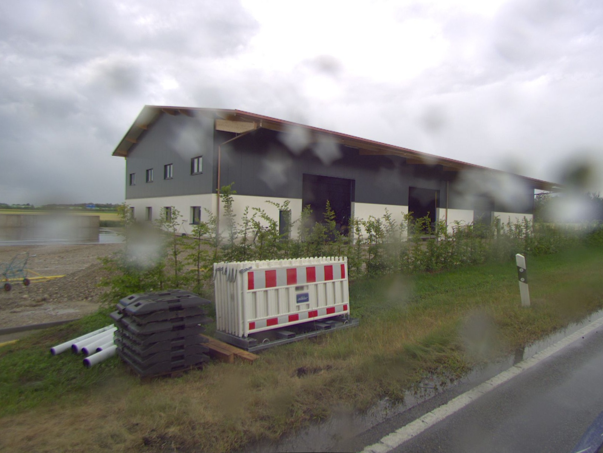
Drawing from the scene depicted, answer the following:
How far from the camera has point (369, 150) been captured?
32.2 m

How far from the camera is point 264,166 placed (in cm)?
2705

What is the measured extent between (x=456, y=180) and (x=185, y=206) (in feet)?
103

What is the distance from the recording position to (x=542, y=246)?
18.1 m

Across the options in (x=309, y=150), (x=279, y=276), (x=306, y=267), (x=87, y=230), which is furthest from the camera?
(x=87, y=230)

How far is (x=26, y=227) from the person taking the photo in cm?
3739

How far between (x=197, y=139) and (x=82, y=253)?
12.3 metres

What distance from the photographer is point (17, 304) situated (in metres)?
8.95

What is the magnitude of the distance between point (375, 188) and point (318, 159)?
7443mm

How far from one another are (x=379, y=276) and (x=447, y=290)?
1804 mm

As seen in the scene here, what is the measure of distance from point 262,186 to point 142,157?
16219 mm

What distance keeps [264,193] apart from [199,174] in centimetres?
462

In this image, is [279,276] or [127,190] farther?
[127,190]

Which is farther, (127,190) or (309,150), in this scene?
(127,190)

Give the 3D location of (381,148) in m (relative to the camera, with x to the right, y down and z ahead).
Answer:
(6.78, -6.31, 31.13)

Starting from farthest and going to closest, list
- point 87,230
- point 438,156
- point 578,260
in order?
point 87,230, point 438,156, point 578,260

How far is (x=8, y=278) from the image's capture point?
10988 mm

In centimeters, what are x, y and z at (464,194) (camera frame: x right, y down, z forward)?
(1992, -377, 4479)

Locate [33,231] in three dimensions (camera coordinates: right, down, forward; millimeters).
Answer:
(-26250, 484, 37791)

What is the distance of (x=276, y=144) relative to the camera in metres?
27.6

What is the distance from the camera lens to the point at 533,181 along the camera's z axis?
174 feet

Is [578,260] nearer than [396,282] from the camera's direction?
No

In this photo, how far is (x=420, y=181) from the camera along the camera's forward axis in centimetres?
3901
